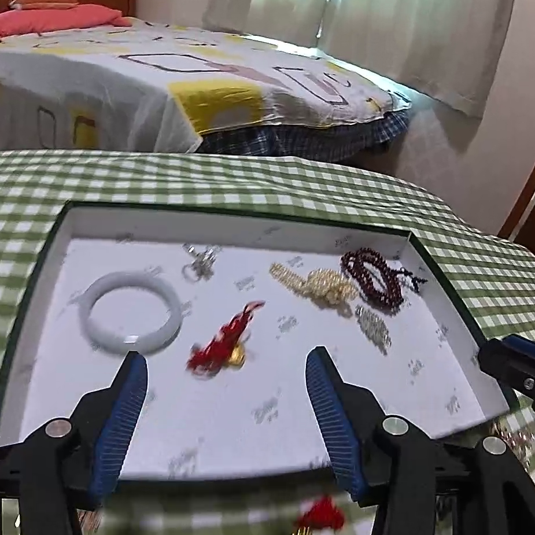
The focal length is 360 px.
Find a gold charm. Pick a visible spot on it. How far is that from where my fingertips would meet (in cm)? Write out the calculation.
Where the fingertips would meet: pixel (227, 362), depth ≈ 13.1 cm
Gold charm: pixel (327, 288), depth ≈ 26.6 cm
Ahead = object depth − fingertip depth = 26.6 − 13.1 = 13.5 cm
Right of the fingertips ≈ 7.7 cm
Down from the fingertips ≈ -2.0 cm
Straight-line distance = √(ahead² + right² + down²) = √(13.5² + 7.7² + (-2.0)²) = 15.7 cm
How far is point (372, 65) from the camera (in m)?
1.39
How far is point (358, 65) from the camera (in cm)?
144.1
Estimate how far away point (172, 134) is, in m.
0.51
